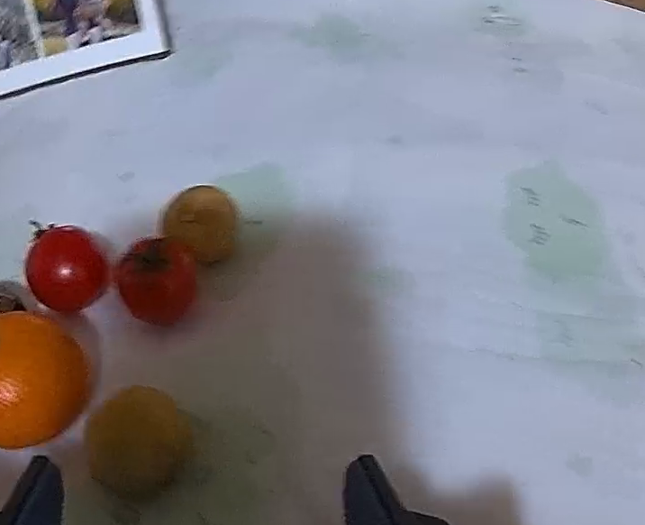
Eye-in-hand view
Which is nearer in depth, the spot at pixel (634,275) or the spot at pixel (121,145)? spot at pixel (634,275)
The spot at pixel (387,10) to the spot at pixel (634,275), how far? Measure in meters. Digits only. 0.256
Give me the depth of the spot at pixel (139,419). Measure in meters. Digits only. 0.122
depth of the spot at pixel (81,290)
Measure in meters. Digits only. 0.166
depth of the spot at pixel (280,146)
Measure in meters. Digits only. 0.240
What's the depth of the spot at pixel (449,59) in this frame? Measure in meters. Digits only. 0.302
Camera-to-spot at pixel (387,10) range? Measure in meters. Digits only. 0.356
